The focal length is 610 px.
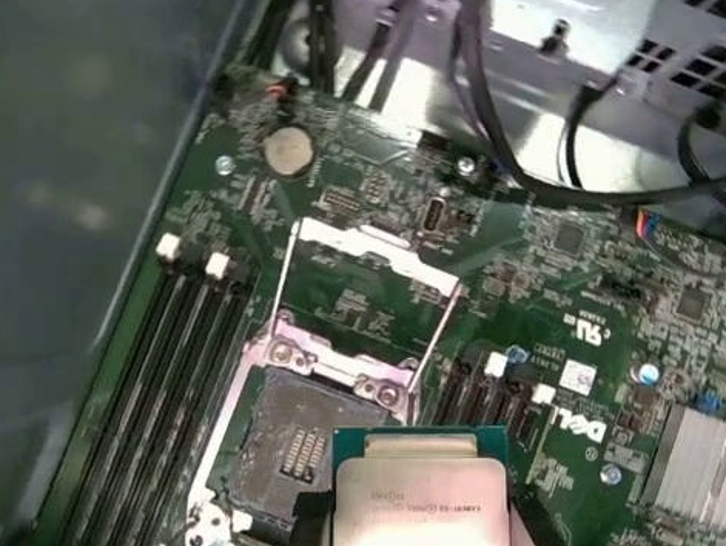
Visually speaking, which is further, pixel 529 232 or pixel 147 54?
pixel 529 232

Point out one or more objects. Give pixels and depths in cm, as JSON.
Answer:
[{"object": "cpu", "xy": [420, 542], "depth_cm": 14.8}, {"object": "green circuit board", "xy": [666, 341], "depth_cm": 25.1}]

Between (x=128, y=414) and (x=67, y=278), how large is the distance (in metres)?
0.070

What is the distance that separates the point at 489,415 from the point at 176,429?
126 millimetres

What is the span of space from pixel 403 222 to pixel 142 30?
12.0 cm

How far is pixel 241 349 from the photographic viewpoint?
25.1 centimetres

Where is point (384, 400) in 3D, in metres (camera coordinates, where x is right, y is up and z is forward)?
(0.009, -0.051, 0.244)

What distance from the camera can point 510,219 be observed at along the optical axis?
0.256 m

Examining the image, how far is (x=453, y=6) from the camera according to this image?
272 mm

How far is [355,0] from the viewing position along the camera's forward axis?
282 mm

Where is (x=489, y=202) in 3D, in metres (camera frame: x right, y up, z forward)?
(0.053, 0.030, 0.256)

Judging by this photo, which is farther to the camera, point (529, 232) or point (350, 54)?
point (350, 54)

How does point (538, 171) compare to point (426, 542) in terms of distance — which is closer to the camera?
point (426, 542)

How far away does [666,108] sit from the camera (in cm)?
27.3

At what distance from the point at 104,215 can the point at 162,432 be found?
0.091 metres

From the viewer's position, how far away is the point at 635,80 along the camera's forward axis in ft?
0.890

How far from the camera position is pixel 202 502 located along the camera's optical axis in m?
0.246

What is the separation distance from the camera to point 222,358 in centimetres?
24.9
